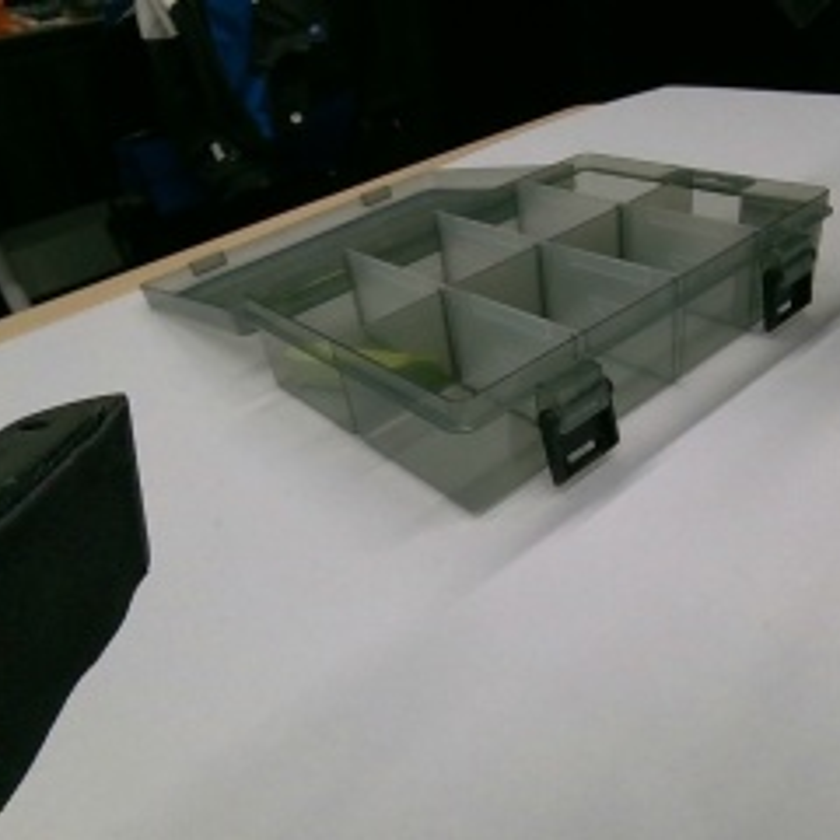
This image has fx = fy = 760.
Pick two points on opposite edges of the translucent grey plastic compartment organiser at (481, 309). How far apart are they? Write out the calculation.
True span ≈ 21.3 cm
Opposite edges: (305, 401), (825, 193)
Apparent span = √((825 − 305)² + (401 − 193)²) = 560 px
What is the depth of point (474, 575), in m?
0.209
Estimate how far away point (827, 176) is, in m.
0.449
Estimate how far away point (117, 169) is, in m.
1.092
